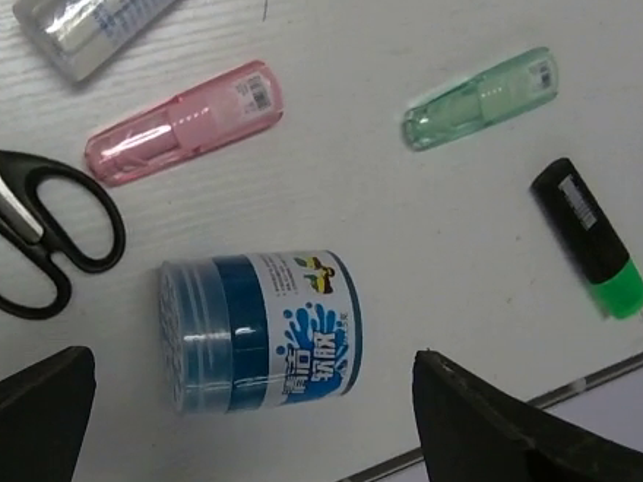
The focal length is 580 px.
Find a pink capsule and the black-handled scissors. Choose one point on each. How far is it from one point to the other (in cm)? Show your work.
Pink capsule: at (187, 123), depth: about 23.4 cm
Black-handled scissors: at (5, 205), depth: about 22.5 cm
Gap in the image plane: about 7.9 cm
Depth gap = 23.4 - 22.5 = 0.9 cm
Total distance = sqrt(gap in the image plane^2 + depth gap^2) = sqrt(7.9^2 + 0.9^2) = 8.0 cm
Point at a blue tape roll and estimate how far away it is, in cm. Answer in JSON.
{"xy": [260, 329], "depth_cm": 21.0}
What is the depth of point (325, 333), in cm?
21.6
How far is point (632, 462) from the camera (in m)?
0.076
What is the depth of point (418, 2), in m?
0.265
